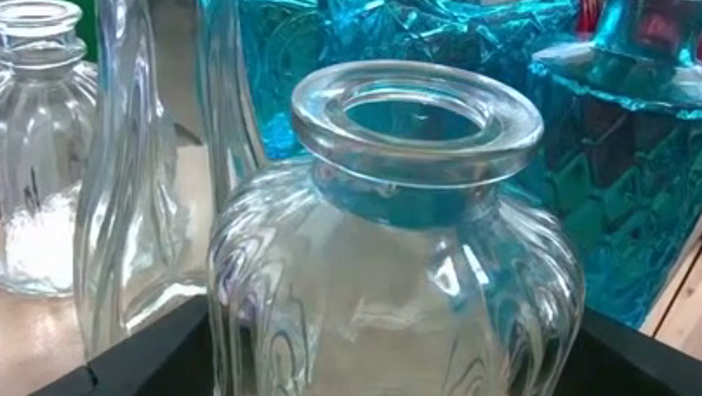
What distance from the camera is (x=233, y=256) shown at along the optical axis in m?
0.087

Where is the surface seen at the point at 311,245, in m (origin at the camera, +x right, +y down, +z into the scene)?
(-0.006, 0.007, 0.081)

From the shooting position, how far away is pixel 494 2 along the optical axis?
0.173 meters

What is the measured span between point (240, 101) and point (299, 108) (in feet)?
0.148

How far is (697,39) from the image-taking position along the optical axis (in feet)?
0.504

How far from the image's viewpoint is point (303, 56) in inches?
9.23

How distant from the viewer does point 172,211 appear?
12.1 centimetres

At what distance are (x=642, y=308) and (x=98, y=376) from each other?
167 mm

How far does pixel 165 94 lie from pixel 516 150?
6.8cm

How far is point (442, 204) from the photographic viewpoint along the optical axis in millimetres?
79

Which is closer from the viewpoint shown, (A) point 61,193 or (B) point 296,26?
(A) point 61,193

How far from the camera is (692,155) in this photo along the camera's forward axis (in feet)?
0.489

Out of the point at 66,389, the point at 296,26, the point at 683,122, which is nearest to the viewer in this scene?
the point at 66,389

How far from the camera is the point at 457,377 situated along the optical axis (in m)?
0.080

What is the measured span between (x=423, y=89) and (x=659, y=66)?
0.094 meters

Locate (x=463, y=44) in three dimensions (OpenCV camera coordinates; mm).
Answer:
(33, -46, 170)

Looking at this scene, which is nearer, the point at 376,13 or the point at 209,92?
the point at 209,92

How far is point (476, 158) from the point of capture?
0.076 meters

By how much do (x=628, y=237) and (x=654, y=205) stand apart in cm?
1.1

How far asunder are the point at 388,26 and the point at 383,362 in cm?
12.7

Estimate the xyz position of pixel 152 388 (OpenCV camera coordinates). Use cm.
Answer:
(-2.6, 2.5, 7.1)

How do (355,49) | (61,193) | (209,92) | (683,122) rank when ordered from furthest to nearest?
(355,49) > (61,193) > (683,122) > (209,92)

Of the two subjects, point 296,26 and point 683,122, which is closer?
point 683,122
